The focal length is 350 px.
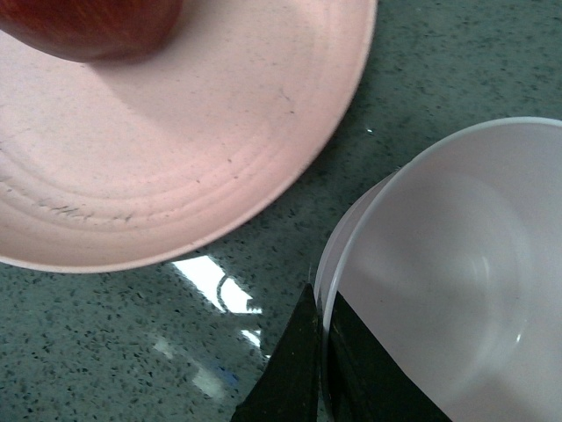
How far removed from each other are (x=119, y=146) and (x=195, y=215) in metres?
0.05

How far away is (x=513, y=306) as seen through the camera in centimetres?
14.3

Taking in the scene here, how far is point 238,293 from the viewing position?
0.16 metres

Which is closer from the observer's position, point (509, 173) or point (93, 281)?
point (509, 173)

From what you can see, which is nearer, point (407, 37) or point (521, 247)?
point (521, 247)

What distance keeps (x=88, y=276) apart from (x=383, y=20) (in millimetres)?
185

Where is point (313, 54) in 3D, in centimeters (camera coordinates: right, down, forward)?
(1.4, -7.3, 15.8)

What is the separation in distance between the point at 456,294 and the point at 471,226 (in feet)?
0.10

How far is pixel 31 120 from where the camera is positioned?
0.530 feet

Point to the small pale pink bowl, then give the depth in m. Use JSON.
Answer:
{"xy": [457, 290], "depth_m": 0.145}

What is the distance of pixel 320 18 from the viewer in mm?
157

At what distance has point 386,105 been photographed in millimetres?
165

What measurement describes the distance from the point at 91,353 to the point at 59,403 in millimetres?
25

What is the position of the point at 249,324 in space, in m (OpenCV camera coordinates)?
(-0.014, 0.049, 0.156)

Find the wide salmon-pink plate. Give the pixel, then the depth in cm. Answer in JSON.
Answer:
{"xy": [176, 167], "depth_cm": 16.0}

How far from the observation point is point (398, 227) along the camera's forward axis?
0.14 meters

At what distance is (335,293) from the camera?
0.09 meters

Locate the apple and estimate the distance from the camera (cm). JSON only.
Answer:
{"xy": [89, 25], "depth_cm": 11.1}

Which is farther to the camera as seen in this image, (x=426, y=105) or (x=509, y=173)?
(x=426, y=105)

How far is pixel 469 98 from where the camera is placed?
163 mm
